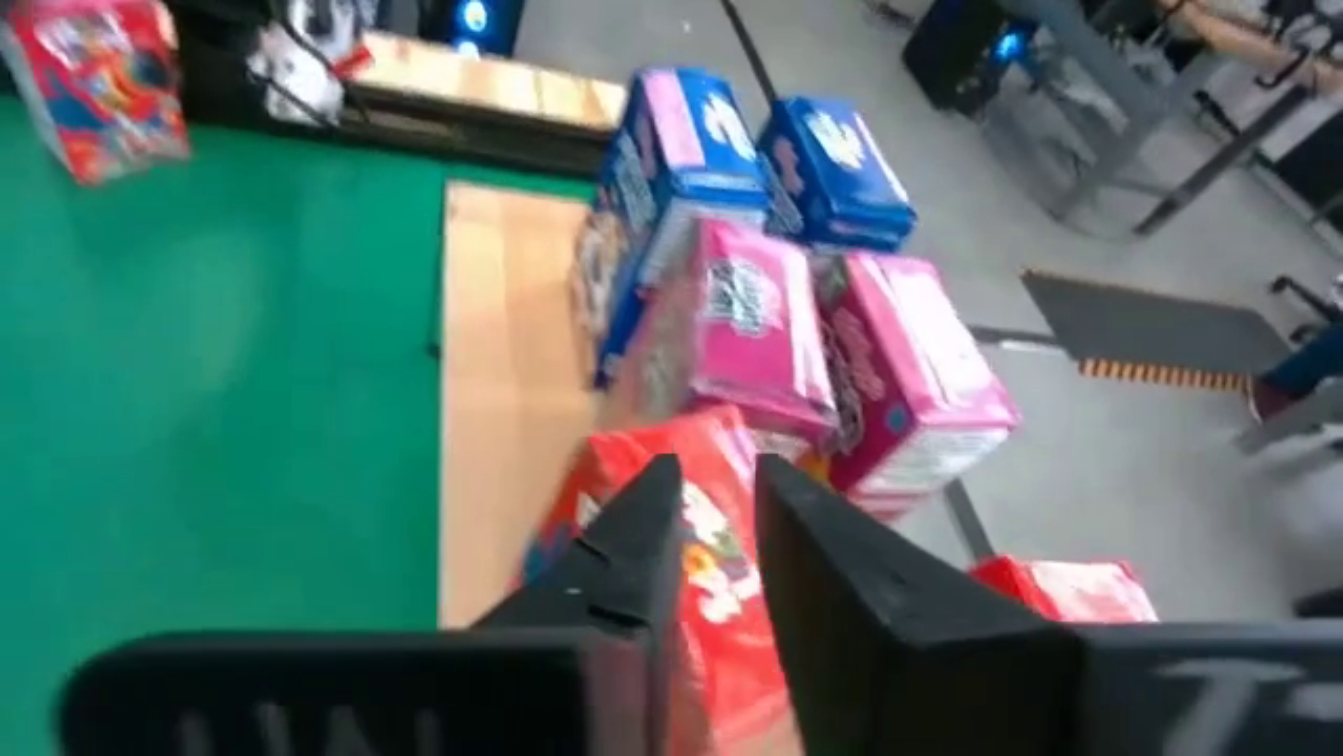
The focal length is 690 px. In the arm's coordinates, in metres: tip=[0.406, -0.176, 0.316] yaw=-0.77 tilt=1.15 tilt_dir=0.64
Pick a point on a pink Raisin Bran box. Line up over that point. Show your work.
Pink Raisin Bran box: pixel (930, 416)
Going straight down, the gripper lands: below the picture
Gap right in the picture ~ 0.083 m
Gap up in the picture ~ 0.067 m
Picture right, in the arm's axes = (cos(yaw), sin(yaw)) = (cos(-0.77), sin(-0.77)) = (0.718, -0.696)
Picture up, in the arm's axes = (-sin(yaw), cos(yaw)) = (0.696, 0.718)
Move = gap right * picture right + gap up * picture up = 0.083 * (0.718, -0.696) + 0.067 * (0.696, 0.718) = (0.106, -0.010) m
Target = tip + move = (0.406, -0.176) + (0.106, -0.010) = (0.512, -0.186) m
Distance to move = sqrt(0.106**2 + (-0.010)**2) = 0.106 m
Lined up before moving (within 0.02 m)? 0.106 >= 0.02, so no
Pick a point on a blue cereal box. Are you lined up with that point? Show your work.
Blue cereal box: pixel (842, 208)
Going straight down, the gripper lands: below the picture
Gap right in the picture ~ 0.067 m
Gap up in the picture ~ 0.157 m
Picture right, in the arm's axes = (cos(yaw), sin(yaw)) = (cos(-0.77), sin(-0.77)) = (0.718, -0.696)
Picture up, in the arm's axes = (-sin(yaw), cos(yaw)) = (0.696, 0.718)
Move = gap right * picture right + gap up * picture up = 0.067 * (0.718, -0.696) + 0.157 * (0.696, 0.718) = (0.157, 0.066) m
Target = tip + move = (0.406, -0.176) + (0.157, 0.066) = (0.563, -0.110) m
Distance to move = sqrt(0.157**2 + 0.066**2) = 0.170 m
Lined up (within 0.02 m)? 0.170 >= 0.02, so no
